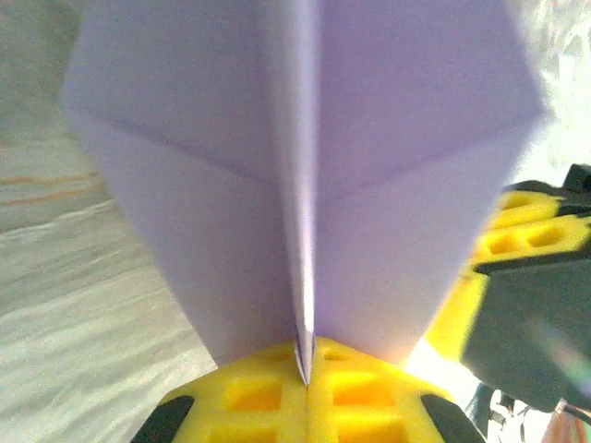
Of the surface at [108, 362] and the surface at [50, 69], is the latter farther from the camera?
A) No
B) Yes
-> A
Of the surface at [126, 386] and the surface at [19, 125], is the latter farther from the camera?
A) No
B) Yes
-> A
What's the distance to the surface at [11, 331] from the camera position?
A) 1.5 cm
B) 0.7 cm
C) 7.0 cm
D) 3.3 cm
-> C
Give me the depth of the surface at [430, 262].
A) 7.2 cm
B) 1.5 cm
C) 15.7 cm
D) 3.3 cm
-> A
